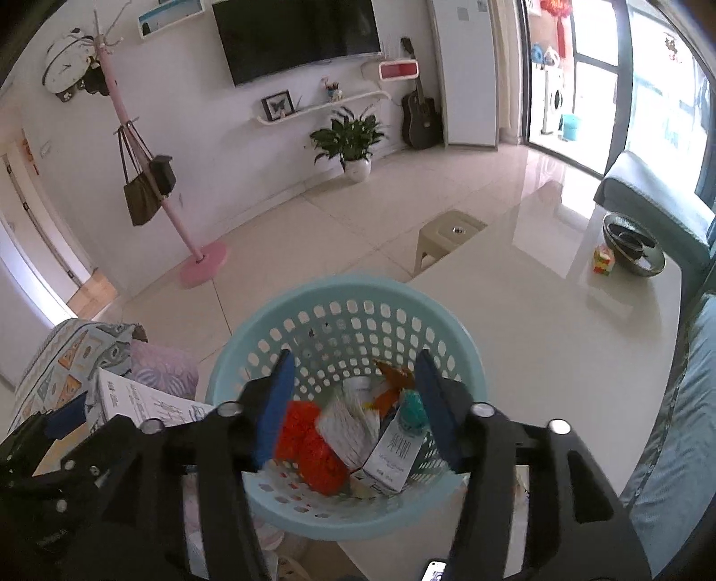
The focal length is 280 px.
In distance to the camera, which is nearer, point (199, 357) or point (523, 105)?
point (199, 357)

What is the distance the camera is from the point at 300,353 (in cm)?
35.6

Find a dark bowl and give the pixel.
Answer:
(633, 244)

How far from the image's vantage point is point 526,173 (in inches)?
65.34

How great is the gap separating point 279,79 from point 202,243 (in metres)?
1.18

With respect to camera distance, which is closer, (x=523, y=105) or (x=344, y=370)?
(x=344, y=370)

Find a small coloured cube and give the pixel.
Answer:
(604, 262)

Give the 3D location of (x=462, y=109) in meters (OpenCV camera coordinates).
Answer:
(0.844, -1.461, 1.761)

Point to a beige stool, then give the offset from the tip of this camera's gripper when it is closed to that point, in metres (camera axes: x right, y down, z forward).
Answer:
(448, 237), offset (0.305, -0.215, 0.756)

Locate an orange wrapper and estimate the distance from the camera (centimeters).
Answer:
(313,452), 28.6 centimeters

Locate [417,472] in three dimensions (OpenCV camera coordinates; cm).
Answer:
(7.0, 21.2, 26.4)

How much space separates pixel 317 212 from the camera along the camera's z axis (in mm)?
1625

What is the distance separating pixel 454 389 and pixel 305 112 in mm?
1790

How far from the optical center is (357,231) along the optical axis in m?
1.43

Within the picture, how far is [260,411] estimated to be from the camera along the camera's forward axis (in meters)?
0.08

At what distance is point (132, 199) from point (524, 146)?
3014 mm

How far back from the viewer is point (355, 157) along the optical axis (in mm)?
1649

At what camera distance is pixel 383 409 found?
344 mm

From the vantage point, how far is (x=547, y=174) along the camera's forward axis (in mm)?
1635

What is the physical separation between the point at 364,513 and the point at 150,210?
1.52 metres

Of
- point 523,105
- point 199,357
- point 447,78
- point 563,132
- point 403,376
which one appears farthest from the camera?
point 563,132

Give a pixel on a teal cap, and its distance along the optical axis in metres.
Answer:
(412, 412), 0.297 metres

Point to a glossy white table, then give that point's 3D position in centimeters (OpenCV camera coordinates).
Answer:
(560, 358), at (38.1, 12.7, 40.5)
